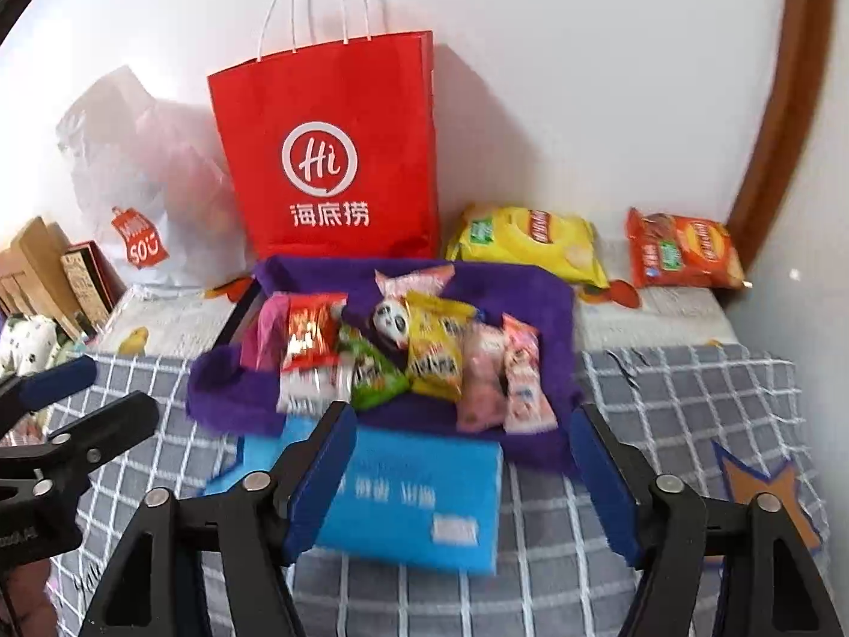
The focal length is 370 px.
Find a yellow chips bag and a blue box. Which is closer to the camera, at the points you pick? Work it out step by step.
Yellow chips bag: pixel (529, 243), depth ≈ 42.3 cm
Blue box: pixel (408, 505), depth ≈ 19.8 cm
Comparison: 19.8 < 42.3
Closer: blue box
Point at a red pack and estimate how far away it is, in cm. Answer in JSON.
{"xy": [309, 333], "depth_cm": 28.2}
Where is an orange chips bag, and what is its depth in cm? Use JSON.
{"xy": [685, 252], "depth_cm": 43.1}
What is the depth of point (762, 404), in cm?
30.2
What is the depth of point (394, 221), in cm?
37.9
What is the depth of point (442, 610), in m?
0.19
